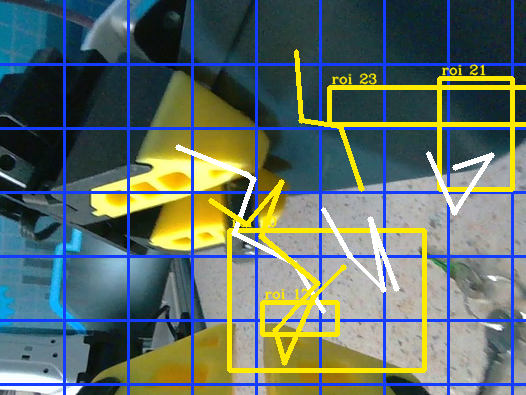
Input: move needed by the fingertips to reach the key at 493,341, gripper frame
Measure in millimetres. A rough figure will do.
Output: 96 millimeters right; 33 millimeters down; 30 millimeters forward
